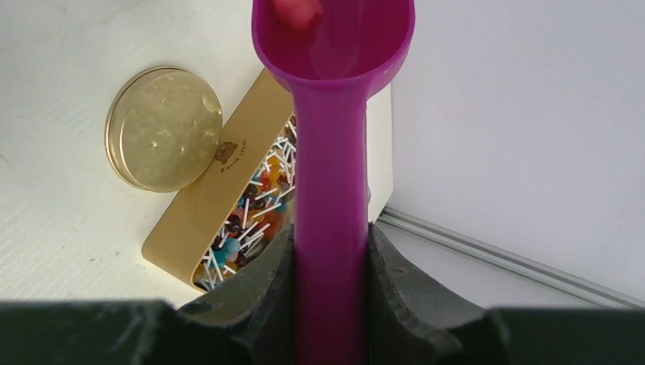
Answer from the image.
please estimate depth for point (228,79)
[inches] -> 12.1 in
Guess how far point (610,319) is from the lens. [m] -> 0.033 m
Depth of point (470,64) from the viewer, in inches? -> 19.9 in
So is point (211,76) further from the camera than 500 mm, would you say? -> no
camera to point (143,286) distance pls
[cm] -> 29.7 cm
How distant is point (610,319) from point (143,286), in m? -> 0.315 m
